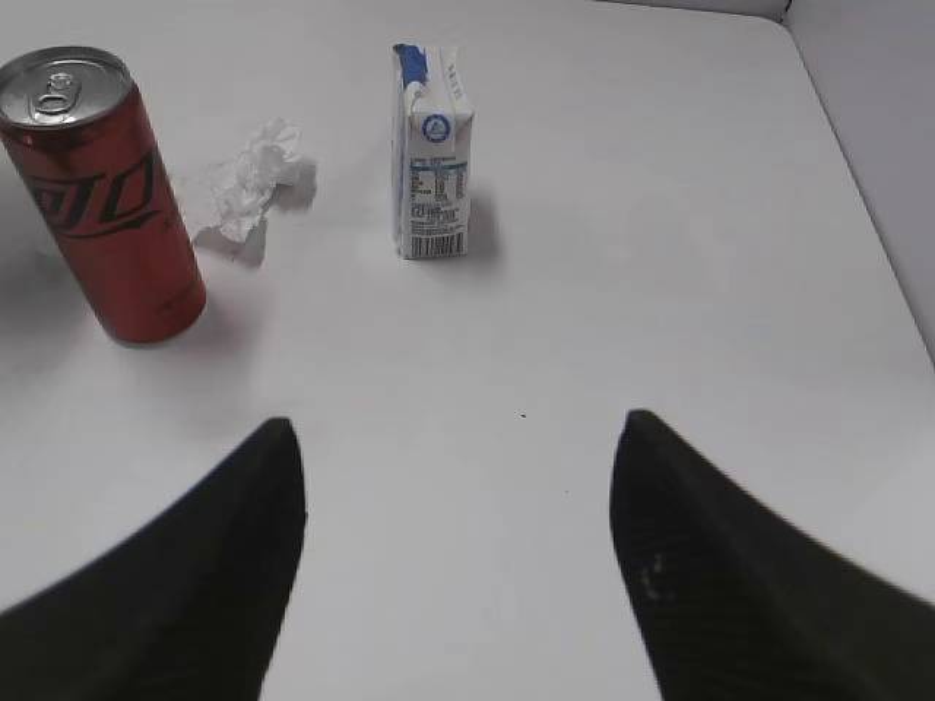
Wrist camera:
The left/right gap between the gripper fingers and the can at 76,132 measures fourteen centimetres to the left.
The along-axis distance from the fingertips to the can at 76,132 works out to eighteen centimetres.
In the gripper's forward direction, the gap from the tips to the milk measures twenty-six centimetres.
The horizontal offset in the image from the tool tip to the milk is one centimetre to the left.
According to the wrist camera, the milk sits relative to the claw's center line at two centimetres up.
